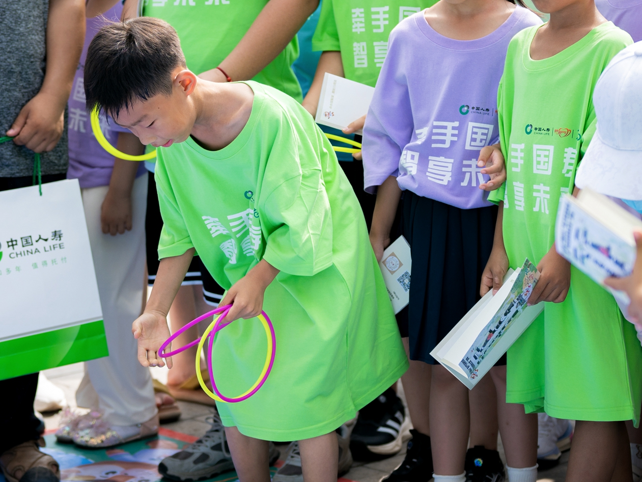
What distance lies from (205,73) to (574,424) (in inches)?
54.4

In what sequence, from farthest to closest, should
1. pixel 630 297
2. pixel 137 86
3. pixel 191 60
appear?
pixel 191 60
pixel 137 86
pixel 630 297

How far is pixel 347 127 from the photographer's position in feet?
12.2

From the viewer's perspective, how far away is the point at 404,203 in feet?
11.6

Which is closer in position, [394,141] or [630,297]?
[630,297]

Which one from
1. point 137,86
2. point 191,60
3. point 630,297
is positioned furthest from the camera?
point 191,60

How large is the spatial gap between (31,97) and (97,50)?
0.81 m

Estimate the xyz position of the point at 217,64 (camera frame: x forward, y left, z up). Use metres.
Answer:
(3.82, 0.30, 0.51)

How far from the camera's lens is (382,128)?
3.51m

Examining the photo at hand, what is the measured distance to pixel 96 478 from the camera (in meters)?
3.98

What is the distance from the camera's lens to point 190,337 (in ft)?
14.5

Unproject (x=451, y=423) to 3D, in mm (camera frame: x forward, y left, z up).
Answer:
(3490, -332, -466)

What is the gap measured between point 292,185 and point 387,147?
418 mm

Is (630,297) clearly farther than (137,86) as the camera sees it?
No

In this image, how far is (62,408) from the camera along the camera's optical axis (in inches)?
181

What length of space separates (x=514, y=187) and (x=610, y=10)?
598 millimetres

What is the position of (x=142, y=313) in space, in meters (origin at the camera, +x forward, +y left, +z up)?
(3.53, 0.47, -0.19)

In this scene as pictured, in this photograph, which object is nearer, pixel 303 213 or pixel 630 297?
pixel 630 297

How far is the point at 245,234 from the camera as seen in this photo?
3305 millimetres

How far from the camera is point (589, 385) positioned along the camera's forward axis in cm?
314

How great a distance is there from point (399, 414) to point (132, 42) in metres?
1.82

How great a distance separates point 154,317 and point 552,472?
4.71 ft

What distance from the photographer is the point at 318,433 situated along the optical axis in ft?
10.8
